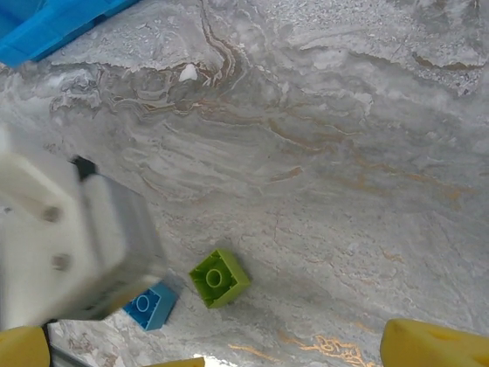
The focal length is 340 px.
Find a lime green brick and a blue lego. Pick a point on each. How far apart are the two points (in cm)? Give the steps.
Lime green brick: at (220, 279), depth ~ 25.5 cm
Blue lego: at (150, 309), depth ~ 27.3 cm
Offset across the image ~ 6.2 cm
Depth offset = 27.3 - 25.5 = 1.8 cm
Total distance = sqrt(offset across the image**2 + depth offset**2) = sqrt(6.2**2 + 1.8**2) = 6.5 cm
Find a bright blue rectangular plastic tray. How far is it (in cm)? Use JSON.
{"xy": [16, 31], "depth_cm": 41.4}
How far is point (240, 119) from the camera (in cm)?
28.5
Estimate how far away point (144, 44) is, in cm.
36.8
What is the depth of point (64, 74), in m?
0.44
